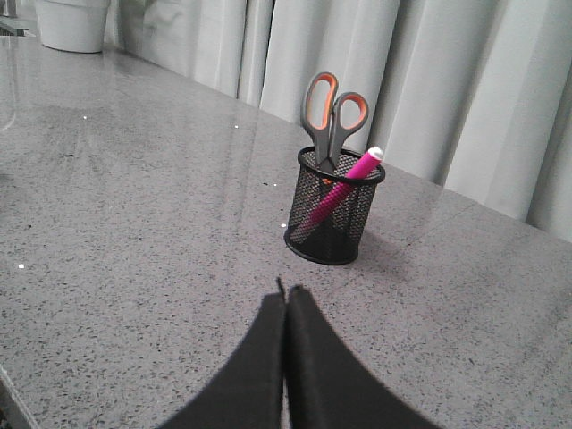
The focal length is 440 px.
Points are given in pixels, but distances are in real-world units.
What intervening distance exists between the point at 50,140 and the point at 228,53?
498 millimetres

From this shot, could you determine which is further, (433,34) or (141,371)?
(433,34)

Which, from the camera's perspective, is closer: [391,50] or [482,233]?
[482,233]

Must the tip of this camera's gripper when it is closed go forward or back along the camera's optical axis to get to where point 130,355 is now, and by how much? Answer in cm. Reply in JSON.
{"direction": "forward", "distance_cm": 17.2}

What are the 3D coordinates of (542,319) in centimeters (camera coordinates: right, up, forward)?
(24.4, -11.0, 42.6)

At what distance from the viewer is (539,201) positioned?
26.07 inches

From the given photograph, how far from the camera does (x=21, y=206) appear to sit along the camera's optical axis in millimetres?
426

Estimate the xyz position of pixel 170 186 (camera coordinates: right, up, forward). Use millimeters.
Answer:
(-143, 23, 525)

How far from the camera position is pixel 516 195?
65.0 cm

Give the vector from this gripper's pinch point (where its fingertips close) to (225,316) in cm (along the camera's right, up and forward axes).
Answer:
(-5.0, -5.5, 22.3)

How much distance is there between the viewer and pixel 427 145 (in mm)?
723

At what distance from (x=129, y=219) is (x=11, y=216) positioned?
0.332 ft

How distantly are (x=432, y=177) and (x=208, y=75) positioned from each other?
58.9cm

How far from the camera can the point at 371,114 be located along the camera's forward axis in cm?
78.5

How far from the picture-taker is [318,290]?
0.396 metres

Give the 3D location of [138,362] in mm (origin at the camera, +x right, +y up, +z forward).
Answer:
(-97, -102, 286)

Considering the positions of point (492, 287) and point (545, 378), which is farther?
point (492, 287)

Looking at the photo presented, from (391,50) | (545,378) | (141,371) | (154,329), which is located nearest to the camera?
(141,371)

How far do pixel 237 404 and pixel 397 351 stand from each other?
302 millimetres

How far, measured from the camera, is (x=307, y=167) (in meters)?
0.411

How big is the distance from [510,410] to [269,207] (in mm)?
314

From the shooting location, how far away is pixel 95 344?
291 mm

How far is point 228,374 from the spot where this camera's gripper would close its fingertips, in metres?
0.043

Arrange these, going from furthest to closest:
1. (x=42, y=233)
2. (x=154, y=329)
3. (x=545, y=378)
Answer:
1. (x=42, y=233)
2. (x=545, y=378)
3. (x=154, y=329)

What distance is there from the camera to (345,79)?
30.51 inches

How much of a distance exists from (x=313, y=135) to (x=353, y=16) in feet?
1.338

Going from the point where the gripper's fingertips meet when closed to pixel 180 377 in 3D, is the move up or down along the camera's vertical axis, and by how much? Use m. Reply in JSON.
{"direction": "down", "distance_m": 0.078}
